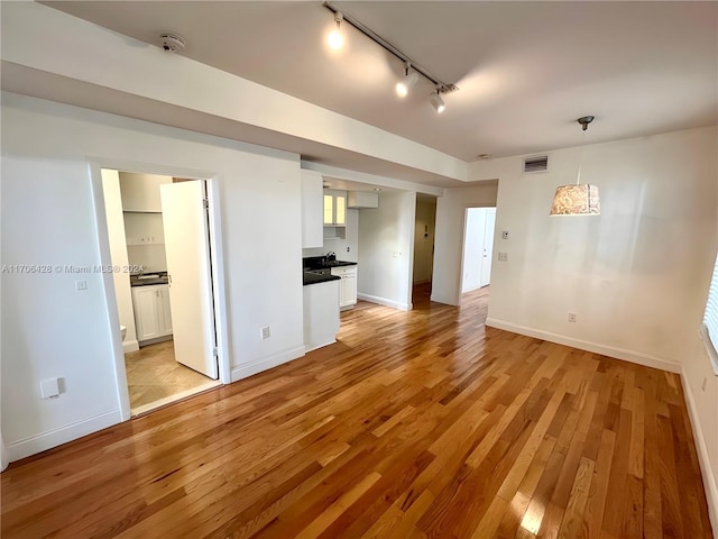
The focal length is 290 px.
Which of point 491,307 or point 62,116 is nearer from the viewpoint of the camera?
point 62,116

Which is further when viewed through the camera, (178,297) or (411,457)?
(178,297)

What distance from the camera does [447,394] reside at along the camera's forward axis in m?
2.86

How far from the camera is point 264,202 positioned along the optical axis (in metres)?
3.04

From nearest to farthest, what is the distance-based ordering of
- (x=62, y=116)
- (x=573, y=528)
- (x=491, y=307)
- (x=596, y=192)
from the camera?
(x=573, y=528), (x=62, y=116), (x=596, y=192), (x=491, y=307)

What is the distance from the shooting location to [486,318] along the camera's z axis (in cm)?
515

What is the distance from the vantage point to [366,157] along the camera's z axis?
3.29 meters

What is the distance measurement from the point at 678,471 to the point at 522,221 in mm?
3177

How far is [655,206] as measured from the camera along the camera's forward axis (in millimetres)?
3371

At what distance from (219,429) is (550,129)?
4.31m

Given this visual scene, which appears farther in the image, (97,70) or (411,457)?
(411,457)

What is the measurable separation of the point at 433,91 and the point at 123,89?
82.3 inches

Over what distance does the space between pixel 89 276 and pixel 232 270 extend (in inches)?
41.4

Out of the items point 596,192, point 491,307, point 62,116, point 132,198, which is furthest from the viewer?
point 491,307

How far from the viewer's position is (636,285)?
11.6ft

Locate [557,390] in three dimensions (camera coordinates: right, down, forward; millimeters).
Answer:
(2013, 1226, 2982)

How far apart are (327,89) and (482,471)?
301 centimetres

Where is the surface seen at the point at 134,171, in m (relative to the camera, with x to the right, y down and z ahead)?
(-1.75, -0.76, 2.28)

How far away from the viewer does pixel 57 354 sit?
6.79 feet

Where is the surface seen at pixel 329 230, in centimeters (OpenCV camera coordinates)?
(-60, -78, 593)

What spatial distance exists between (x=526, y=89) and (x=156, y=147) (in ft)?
9.62

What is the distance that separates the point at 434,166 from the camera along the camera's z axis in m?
4.09

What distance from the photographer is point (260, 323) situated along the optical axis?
319cm
